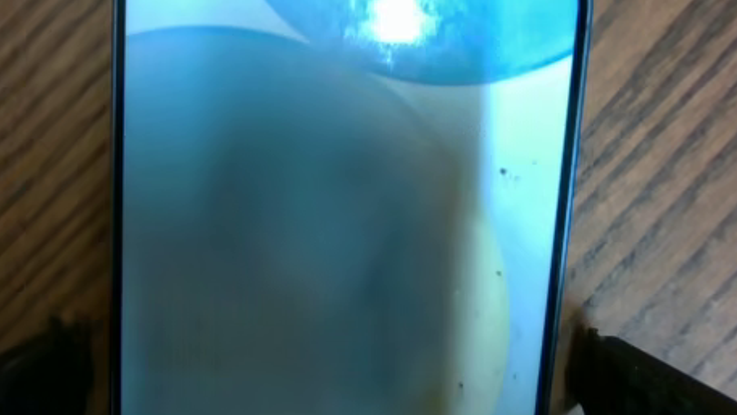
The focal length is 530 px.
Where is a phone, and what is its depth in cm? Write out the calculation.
Position in the image: (352, 63)
Edge pixels: (114, 193), (572, 196)
Span in the image = √((572 - 114)² + (196 - 193)²) = 458 px
Real span ≈ 7.6 cm
Depth = focal length · real span / span in the image = 530 · 7.6 / 458 = 8.8 cm
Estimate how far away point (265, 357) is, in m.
0.090
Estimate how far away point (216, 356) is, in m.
0.090
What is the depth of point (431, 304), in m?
0.088
